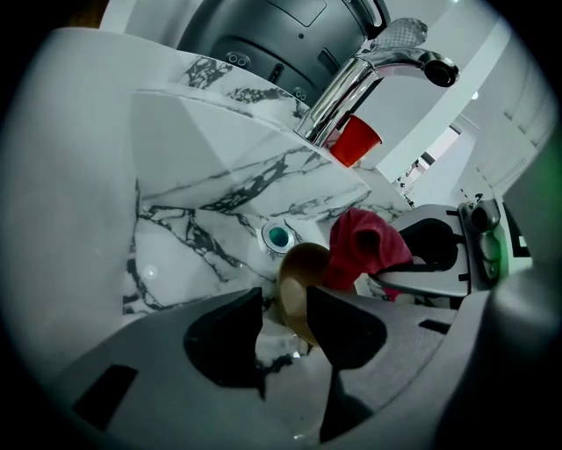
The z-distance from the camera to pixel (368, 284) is 26.3cm.
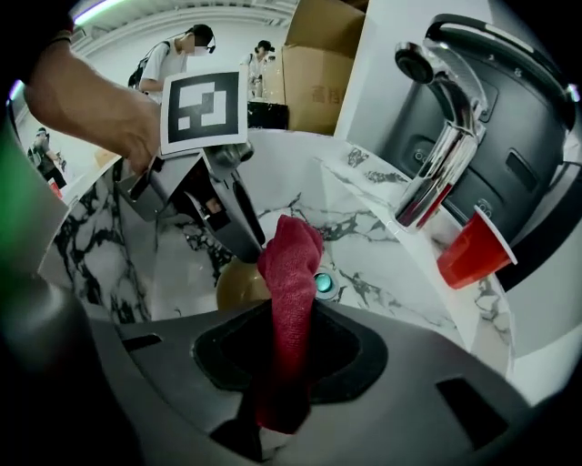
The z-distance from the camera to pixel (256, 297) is 18.5cm.
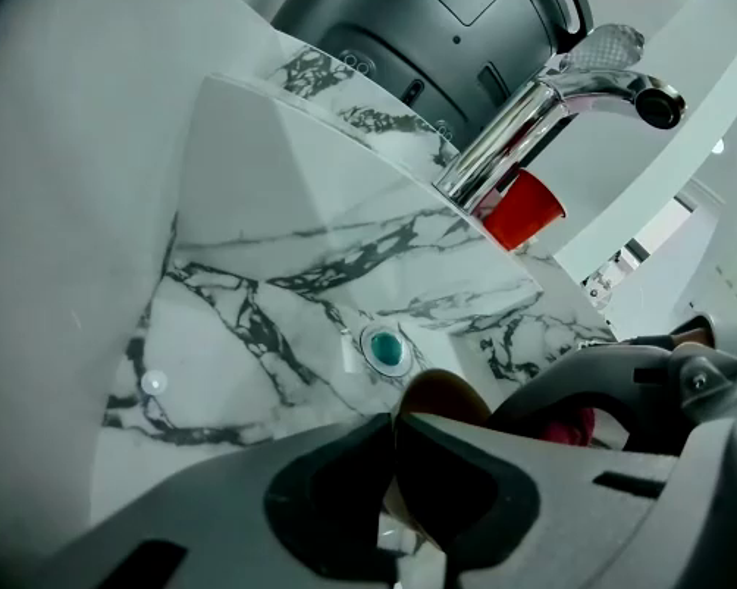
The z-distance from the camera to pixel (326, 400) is 14.9cm.
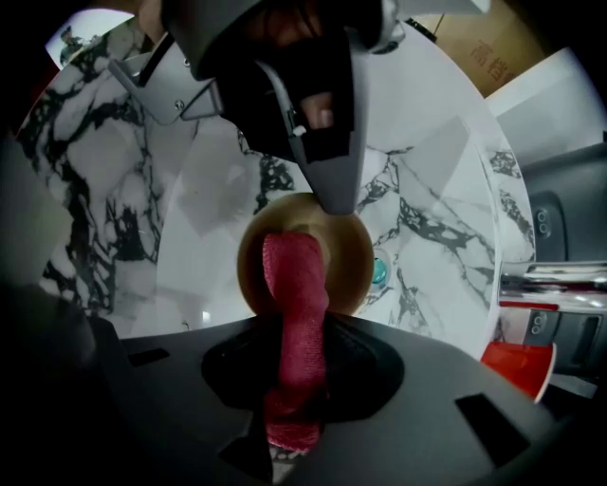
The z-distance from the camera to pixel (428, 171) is 15.0cm.
